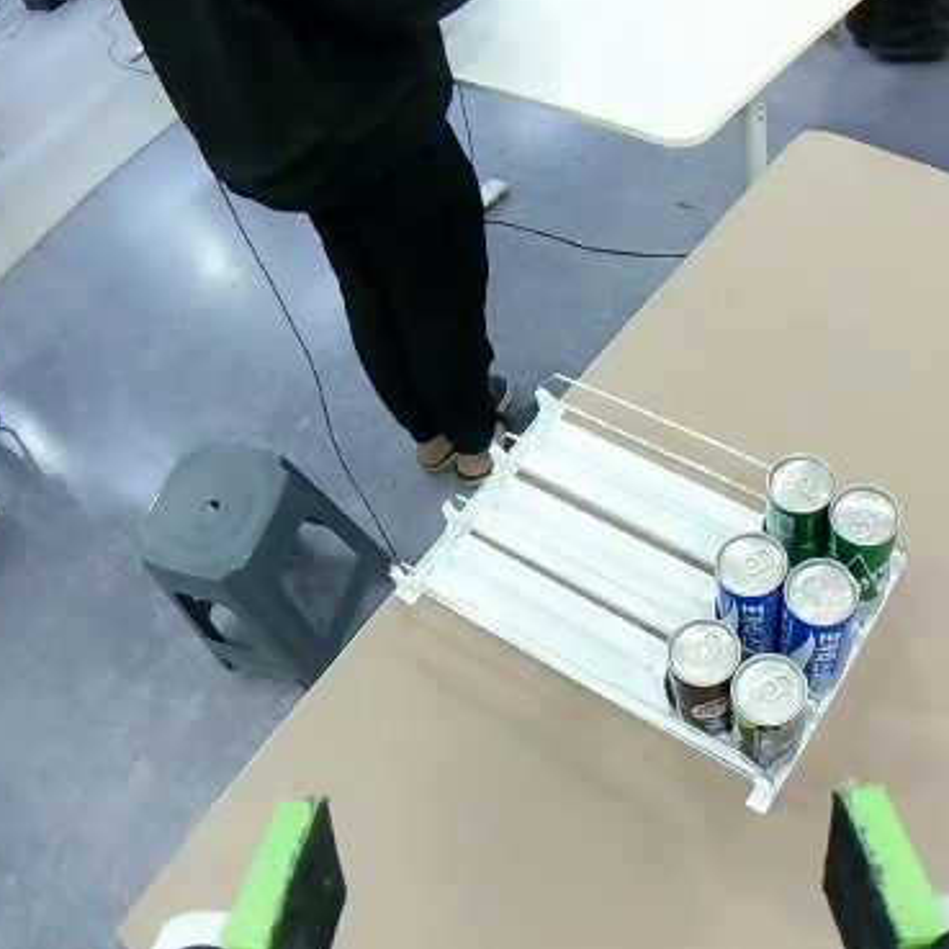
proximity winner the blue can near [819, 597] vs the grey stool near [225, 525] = blue can
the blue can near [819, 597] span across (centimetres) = 4.9
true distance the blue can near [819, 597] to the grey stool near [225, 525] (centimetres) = 116.8
